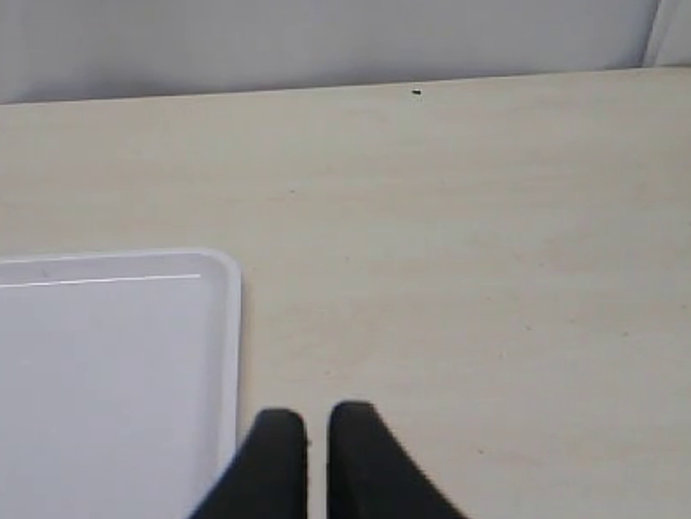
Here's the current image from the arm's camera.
Range to pixel <484, 297>?
A: 46.1 cm
B: 215.8 cm
C: 21.3 cm
D: 99.7 cm
A
Range to pixel <49, 44>?
A: 102.6 cm
B: 161.4 cm
C: 65.2 cm
C
Range to pixel <677, 500>?
A: 60.2 cm
B: 35.4 cm
C: 102.5 cm
D: 174.6 cm
B
